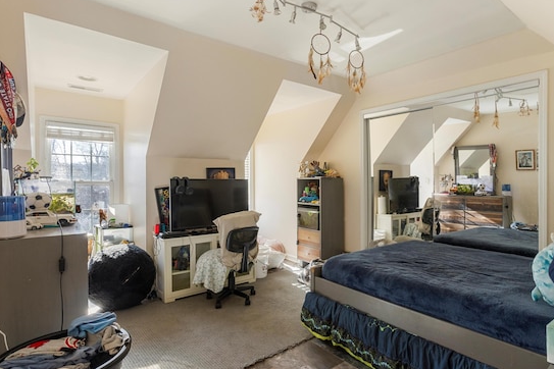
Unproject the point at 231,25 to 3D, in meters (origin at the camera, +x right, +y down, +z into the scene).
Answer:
(-0.39, -1.38, 2.85)

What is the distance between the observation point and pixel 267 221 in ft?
17.9

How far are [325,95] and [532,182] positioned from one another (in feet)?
8.37

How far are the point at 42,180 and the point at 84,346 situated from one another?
249cm

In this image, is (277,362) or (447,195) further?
(447,195)

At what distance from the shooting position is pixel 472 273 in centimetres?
211

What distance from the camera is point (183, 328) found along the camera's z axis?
2.80 m

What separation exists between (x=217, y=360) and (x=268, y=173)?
3527mm

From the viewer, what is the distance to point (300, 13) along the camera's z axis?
8.49 ft

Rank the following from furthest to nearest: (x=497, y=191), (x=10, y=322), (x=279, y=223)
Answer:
(x=279, y=223) > (x=497, y=191) > (x=10, y=322)

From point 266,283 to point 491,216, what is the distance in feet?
8.70

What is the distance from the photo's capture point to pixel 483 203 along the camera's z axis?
3.25 metres

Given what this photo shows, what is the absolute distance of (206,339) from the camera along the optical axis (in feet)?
8.50

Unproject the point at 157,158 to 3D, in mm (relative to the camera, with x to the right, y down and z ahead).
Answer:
(-1408, -303, 3869)

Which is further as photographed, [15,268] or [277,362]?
[277,362]

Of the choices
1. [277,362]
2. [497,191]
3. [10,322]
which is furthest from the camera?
[497,191]

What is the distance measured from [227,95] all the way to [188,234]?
163 centimetres

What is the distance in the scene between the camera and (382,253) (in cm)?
271

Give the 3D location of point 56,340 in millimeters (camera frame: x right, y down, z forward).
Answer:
(-1043, 746, 1538)

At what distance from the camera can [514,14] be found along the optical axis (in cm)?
250

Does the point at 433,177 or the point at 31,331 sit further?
the point at 433,177

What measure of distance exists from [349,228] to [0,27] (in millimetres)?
4075

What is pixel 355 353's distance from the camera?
7.18 ft
